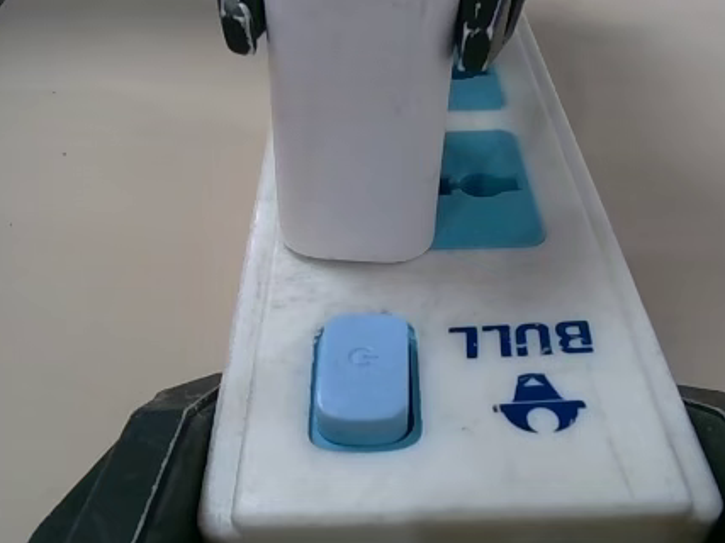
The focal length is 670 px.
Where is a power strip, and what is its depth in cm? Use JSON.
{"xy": [596, 421], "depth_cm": 7.6}
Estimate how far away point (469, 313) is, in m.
0.09
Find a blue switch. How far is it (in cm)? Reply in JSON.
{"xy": [360, 379], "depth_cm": 7.7}
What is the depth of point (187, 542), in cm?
6.8
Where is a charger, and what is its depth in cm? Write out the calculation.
Location: (352, 90)
Edges: (270, 95), (447, 95)
Apparent size = 447 - 270 = 177 px
True size ≈ 2.2 cm
Distance from the camera = focal length · true size / apparent size = 670 · 2.2 / 177 = 8.3 cm
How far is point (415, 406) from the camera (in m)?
0.08
